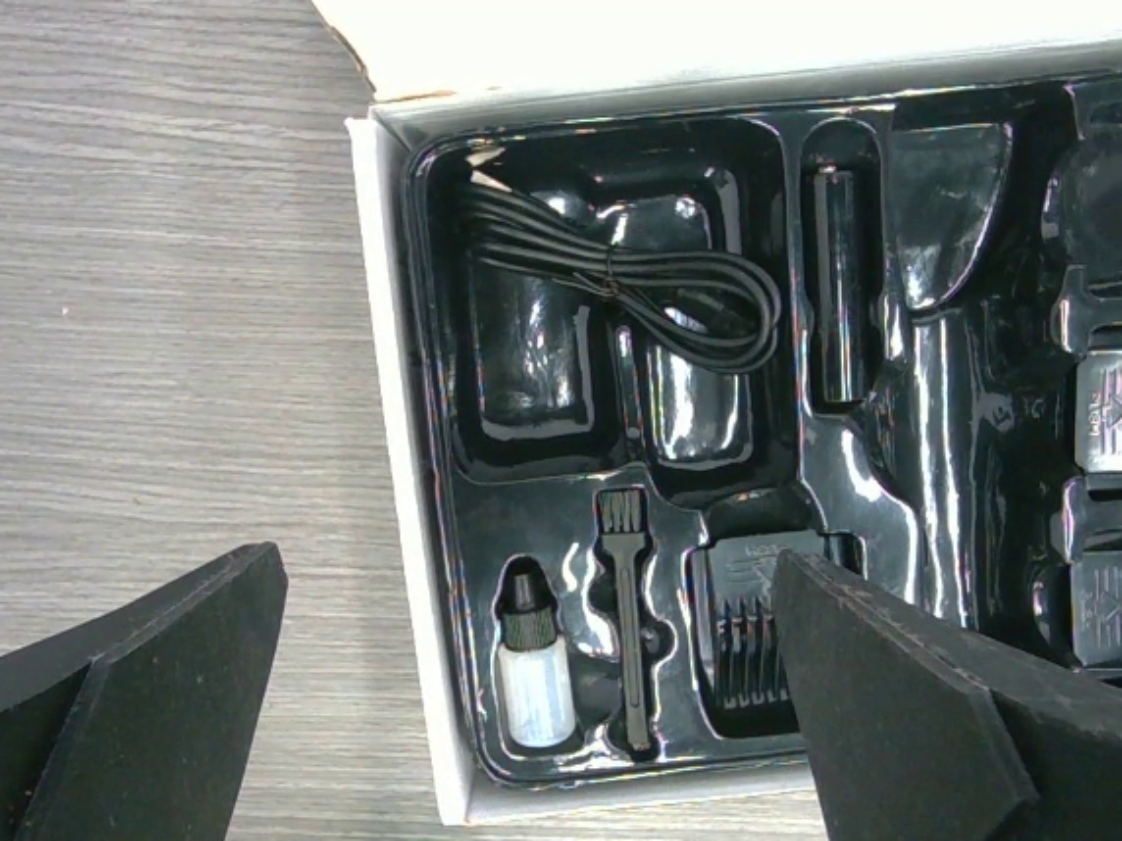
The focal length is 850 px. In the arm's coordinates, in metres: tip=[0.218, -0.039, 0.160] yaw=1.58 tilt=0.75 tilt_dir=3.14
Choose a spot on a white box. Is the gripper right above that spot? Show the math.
White box: at (469, 51)
Where the gripper would land: (524, 481)
Gap right in the image ≈ -0.013 m
Gap up in the image ≈ 0.113 m
Image right, in the arm's axes = (cos(yaw), sin(yaw)) = (cos(1.58), sin(1.58)) = (-0.009, 1.000)
Image up, in the arm's axes = (-sin(yaw), cos(yaw)) = (-1.000, -0.009)
Move = gap right * image right + gap up * image up = -0.013 * (-0.009, 1.000) + 0.113 * (-1.000, -0.009) = (-0.113, -0.014) m
Goal = tip + move = (0.218, -0.039) + (-0.113, -0.014) = (0.105, -0.053) m
Length of the move = sqrt((-0.113)^2 + (-0.014)^2) = 0.114 m
Lined up (within 0.02 m)? 0.114 >= 0.02, so no
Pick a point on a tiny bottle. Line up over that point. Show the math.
Tiny bottle: at (532, 661)
Where the gripper would land: (524, 481)
Gap right in the image ≈ 0.002 m
Gap up in the image ≈ -0.055 m
Image right, in the arm's axes = (cos(yaw), sin(yaw)) = (cos(1.58), sin(1.58)) = (-0.009, 1.000)
Image up, in the arm's axes = (-sin(yaw), cos(yaw)) = (-1.000, -0.009)
Move = gap right * image right + gap up * image up = 0.002 * (-0.009, 1.000) + (-0.055) * (-1.000, -0.009) = (0.055, 0.002) m
Goal = tip + move = (0.218, -0.039) + (0.055, 0.002) = (0.273, -0.037) m
Length of the move = sqrt(0.055^2 + 0.002^2) = 0.055 m
Lined up to begin with (within 0.02 m)? 0.055 >= 0.02, so no
